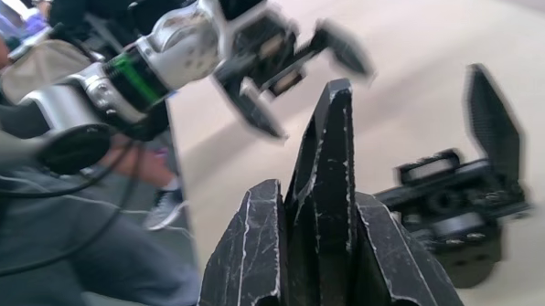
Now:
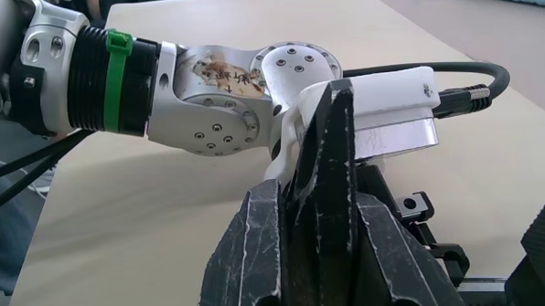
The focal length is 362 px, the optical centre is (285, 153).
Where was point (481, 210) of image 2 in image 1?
hidden
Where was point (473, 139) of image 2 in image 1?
[475, 62]
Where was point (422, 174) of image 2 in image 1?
[440, 107]
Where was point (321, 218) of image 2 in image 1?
on the gripper
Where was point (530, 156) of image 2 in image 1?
[526, 58]
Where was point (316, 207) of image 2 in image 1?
on the gripper
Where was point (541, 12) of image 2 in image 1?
out of view
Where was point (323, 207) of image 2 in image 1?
on the gripper
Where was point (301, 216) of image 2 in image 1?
on the gripper
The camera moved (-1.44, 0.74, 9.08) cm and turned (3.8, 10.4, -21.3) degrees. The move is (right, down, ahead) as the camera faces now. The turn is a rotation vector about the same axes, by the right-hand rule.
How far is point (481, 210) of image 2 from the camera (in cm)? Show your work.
Match in image 1: hidden, so can't triangulate
Estimated depth ≈ 22.1 cm
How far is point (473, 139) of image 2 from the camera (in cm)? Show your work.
Match in image 1: (475, 62)
Lens distortion: small
With the camera's turn undone = (475, 62) rotated by (-3.8, -10.4, 21.3) degrees = (411, 150)
Parallax in x = 411 - 473 = -62 px
Pixels from centre = 411 - 285 = 126 px
Depth = (focal length · move right - pixels from centre · move ahead) / parallax = (362 · (-1.44) - 126 · 9.08) / (-62) = (-521.28 - 1144.08) / (-62) = -1665.36 / (-62) = 26.9 cm
